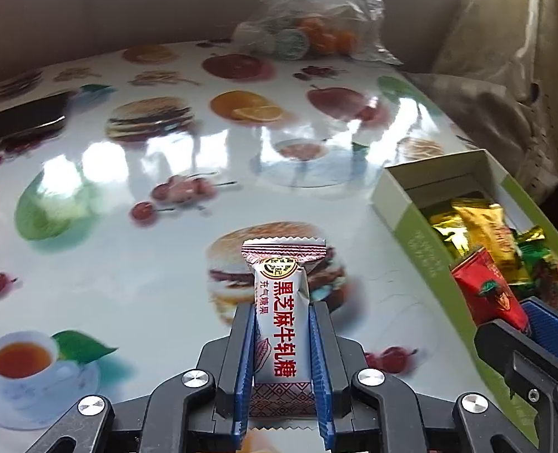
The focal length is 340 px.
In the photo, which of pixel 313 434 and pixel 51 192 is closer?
pixel 313 434

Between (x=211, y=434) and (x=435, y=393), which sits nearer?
(x=211, y=434)

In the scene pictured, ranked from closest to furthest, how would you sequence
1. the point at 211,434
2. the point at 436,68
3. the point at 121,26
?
the point at 211,434
the point at 121,26
the point at 436,68

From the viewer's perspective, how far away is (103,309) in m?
0.194

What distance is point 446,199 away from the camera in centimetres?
29.5

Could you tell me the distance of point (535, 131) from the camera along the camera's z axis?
526 millimetres

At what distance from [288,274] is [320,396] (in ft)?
0.158

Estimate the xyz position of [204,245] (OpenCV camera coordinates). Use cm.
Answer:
(-5.2, 1.3, 23.6)

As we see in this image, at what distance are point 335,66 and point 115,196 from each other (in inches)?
14.33

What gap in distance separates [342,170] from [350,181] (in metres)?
0.014

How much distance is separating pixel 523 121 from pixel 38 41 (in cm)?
89.6

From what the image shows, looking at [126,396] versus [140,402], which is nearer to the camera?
[140,402]

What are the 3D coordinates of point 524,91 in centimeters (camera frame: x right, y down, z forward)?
(50.8, -27.9, 53.2)

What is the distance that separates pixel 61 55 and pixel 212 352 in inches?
22.19

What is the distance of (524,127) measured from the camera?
54.1 cm

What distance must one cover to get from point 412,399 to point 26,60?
2.067 ft

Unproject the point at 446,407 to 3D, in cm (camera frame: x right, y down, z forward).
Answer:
(4.2, 4.5, 6.9)

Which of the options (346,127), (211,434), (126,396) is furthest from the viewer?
(346,127)

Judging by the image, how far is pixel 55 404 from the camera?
150mm

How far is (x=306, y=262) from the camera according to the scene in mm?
128

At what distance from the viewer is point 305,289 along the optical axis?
11.9cm

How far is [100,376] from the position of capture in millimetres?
167

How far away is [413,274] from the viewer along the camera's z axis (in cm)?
24.0
